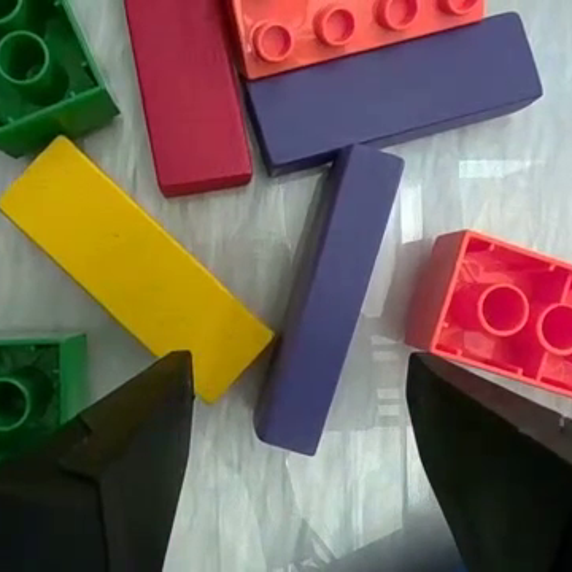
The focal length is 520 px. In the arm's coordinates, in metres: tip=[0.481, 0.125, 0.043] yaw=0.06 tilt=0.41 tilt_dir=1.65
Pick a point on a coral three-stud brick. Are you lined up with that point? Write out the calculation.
Coral three-stud brick: pixel (560, 324)
Spot straight below the gripper: (294, 366)
Offset right in the image ≈ 0.069 m
Offset up in the image ≈ 0.010 m
Image right, in the arm's axes = (cos(yaw), sin(yaw)) = (cos(0.06), sin(0.06)) = (0.998, 0.060)
Image up, in the arm's axes = (-sin(yaw), cos(yaw)) = (-0.060, 0.998)
Move = offset right * image right + offset up * image up = 0.069 * (0.998, 0.060) + 0.010 * (-0.060, 0.998) = (0.068, 0.014) m
New position = tip + move = (0.481, 0.125) + (0.068, 0.014) = (0.549, 0.139) m
Length of the move = sqrt(0.068^2 + 0.014^2) = 0.069 m
Lined up (within 0.02 m)? 0.069 >= 0.02, so no
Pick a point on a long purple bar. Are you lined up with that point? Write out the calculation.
Long purple bar: pixel (324, 299)
Spot straight below the gripper: (294, 366)
Offset right in the image ≈ 0.007 m
Offset up in the image ≈ 0.017 m
Image right, in the arm's axes = (cos(yaw), sin(yaw)) = (cos(0.06), sin(0.06)) = (0.998, 0.060)
Image up, in the arm's axes = (-sin(yaw), cos(yaw)) = (-0.060, 0.998)
Move = offset right * image right + offset up * image up = 0.007 * (0.998, 0.060) + 0.017 * (-0.060, 0.998) = (0.006, 0.017) m
New position = tip + move = (0.481, 0.125) + (0.006, 0.017) = (0.487, 0.142) m
Length of the move = sqrt(0.006^2 + 0.017^2) = 0.018 m
Lined up (within 0.02 m)? 0.018 < 0.02, so yes
